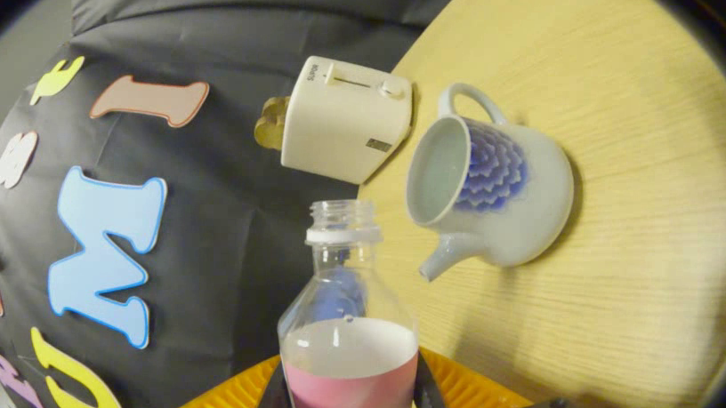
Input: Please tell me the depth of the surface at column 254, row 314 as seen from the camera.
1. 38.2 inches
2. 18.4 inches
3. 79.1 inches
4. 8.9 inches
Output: 2.
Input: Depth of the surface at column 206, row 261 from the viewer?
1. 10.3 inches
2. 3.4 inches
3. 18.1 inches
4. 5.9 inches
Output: 3.
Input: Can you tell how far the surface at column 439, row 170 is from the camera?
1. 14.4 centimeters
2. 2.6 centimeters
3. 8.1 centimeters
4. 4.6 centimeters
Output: 1.
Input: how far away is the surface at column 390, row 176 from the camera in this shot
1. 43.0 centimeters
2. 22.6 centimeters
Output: 1.
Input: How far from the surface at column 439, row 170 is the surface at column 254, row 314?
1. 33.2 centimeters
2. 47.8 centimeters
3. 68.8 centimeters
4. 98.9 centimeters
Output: 2.
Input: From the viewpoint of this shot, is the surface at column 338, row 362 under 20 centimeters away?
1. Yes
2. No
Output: 1.
